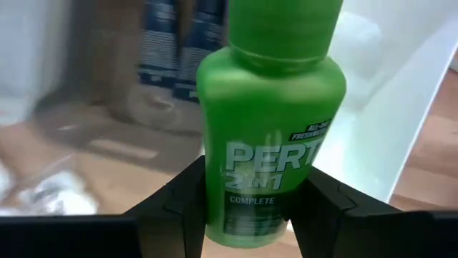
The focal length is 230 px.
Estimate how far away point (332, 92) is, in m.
0.058
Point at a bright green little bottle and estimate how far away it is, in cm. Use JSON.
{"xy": [268, 144], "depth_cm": 6.3}
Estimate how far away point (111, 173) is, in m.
0.270
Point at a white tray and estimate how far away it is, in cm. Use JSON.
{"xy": [372, 107], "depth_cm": 21.4}
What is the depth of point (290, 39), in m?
0.052
